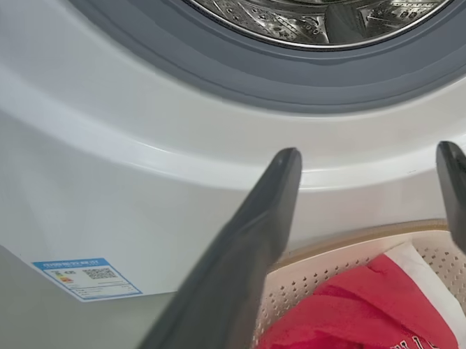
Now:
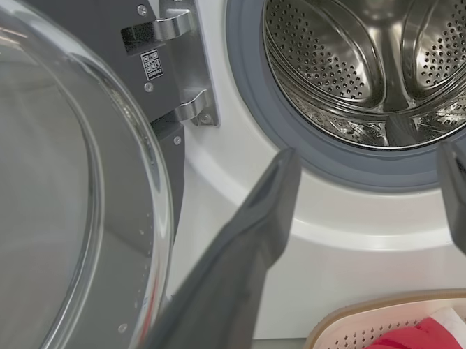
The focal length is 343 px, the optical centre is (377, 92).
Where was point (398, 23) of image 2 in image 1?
out of view
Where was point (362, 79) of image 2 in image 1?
out of view
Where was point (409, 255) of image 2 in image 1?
[357, 190]
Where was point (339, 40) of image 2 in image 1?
out of view
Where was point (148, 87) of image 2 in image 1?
out of view
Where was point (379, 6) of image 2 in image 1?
out of view
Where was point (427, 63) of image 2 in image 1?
out of view
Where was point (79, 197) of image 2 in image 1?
out of view
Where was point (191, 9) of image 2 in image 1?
out of view
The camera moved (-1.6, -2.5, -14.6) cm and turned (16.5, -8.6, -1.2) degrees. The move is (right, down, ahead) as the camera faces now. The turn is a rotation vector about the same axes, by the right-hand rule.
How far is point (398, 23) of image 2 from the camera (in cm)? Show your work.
In image 1: out of view, so can't triangulate
Estimated depth ≈ 66.4 cm
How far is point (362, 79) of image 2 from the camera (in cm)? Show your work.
In image 1: out of view, so can't triangulate
Estimated depth ≈ 71.9 cm
